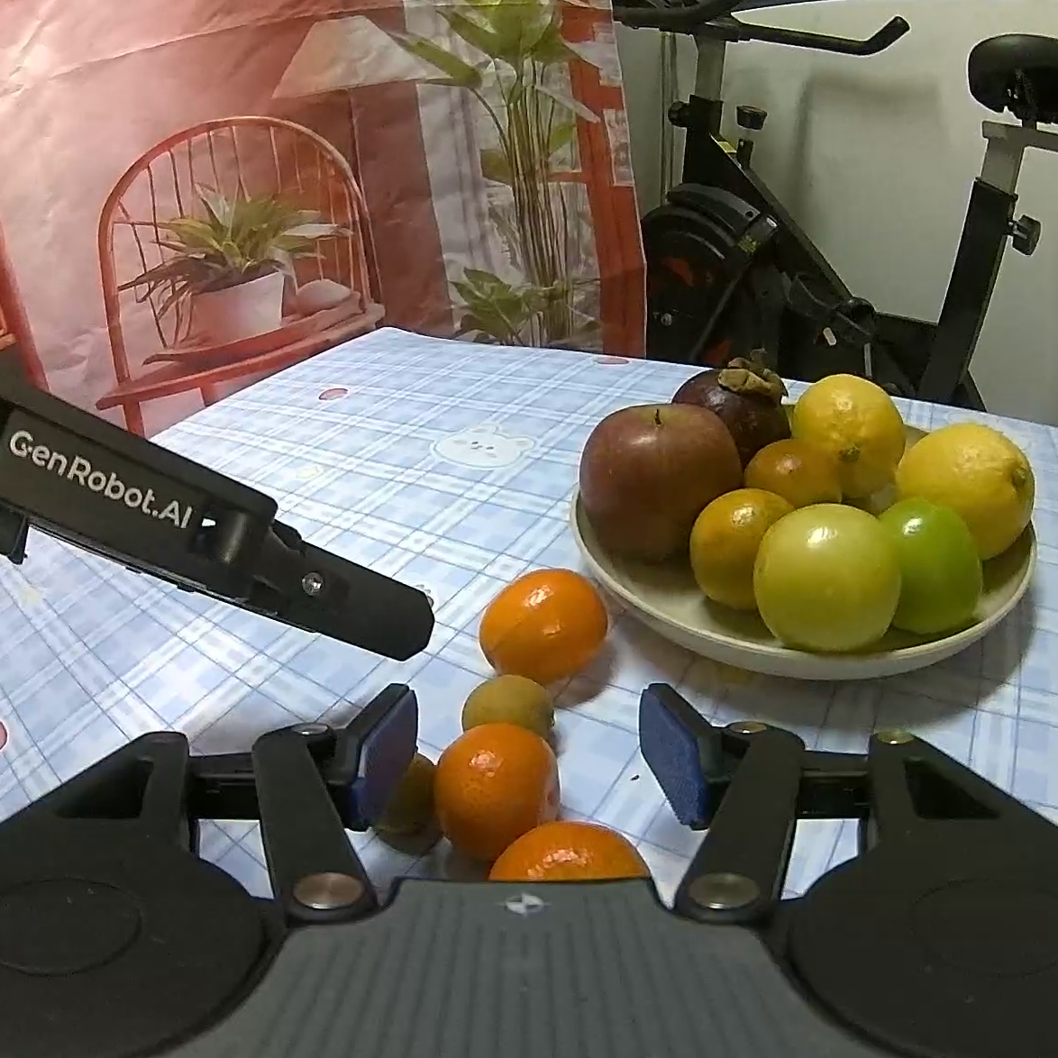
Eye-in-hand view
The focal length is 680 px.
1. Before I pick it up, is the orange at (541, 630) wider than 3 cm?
yes
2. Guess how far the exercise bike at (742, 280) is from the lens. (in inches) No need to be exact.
41 in
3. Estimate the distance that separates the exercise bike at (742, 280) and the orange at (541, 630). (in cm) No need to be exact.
103 cm
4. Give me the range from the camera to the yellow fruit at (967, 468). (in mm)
203 mm
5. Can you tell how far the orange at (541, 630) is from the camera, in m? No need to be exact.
0.20 m
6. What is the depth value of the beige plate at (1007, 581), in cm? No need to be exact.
19 cm
